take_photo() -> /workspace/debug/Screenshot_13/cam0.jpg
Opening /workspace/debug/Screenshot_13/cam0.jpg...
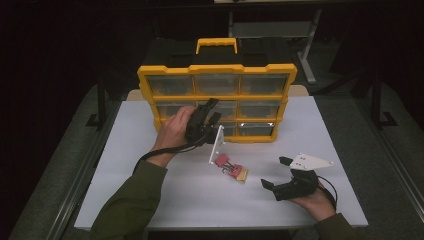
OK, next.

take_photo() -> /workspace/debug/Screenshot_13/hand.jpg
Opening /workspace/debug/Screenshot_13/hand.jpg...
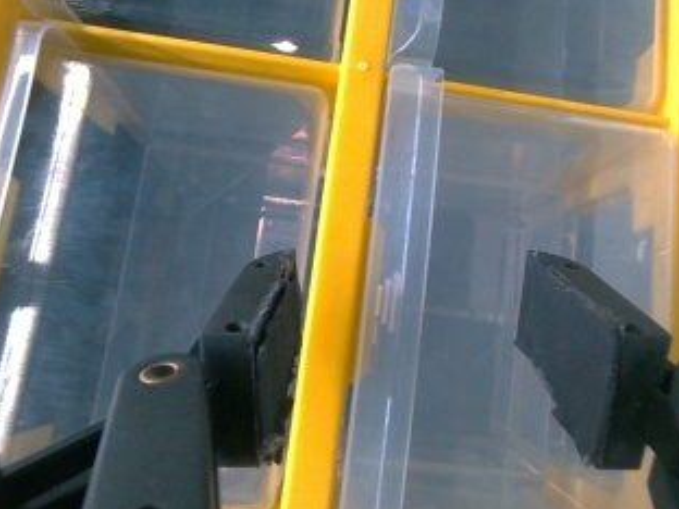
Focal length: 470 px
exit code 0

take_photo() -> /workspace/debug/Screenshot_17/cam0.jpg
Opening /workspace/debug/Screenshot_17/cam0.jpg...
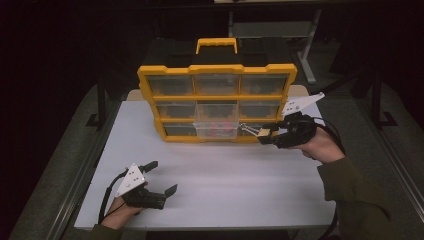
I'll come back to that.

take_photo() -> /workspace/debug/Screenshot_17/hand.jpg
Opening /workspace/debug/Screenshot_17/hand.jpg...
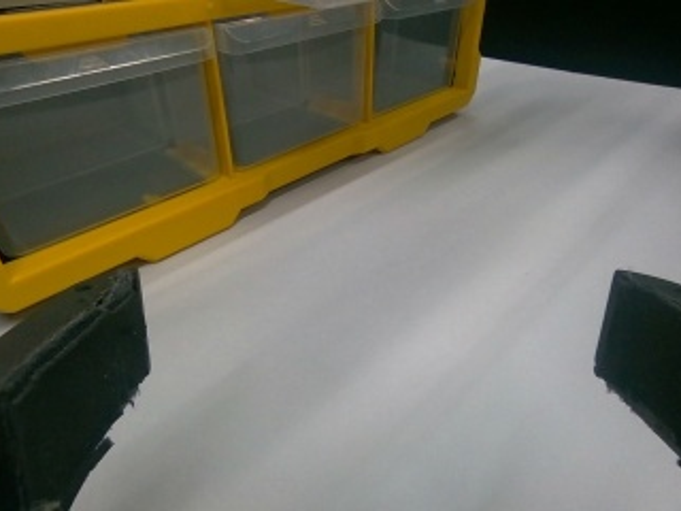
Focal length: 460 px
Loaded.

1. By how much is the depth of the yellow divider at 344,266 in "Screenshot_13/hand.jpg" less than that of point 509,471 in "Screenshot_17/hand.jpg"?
3.5cm
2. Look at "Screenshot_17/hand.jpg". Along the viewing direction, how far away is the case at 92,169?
21.0cm
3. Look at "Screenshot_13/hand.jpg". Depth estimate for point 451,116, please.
13.0cm
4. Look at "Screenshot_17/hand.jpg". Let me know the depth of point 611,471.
15.6cm
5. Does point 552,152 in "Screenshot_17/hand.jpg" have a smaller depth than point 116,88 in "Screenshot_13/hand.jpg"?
No
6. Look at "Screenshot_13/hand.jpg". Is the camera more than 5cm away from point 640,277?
Yes
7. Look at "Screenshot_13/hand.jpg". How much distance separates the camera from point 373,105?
12.6cm
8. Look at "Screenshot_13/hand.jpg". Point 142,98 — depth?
13.8cm
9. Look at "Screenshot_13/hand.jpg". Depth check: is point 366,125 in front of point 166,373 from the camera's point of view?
No
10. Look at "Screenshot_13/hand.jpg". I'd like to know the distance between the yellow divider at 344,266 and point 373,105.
4.4cm
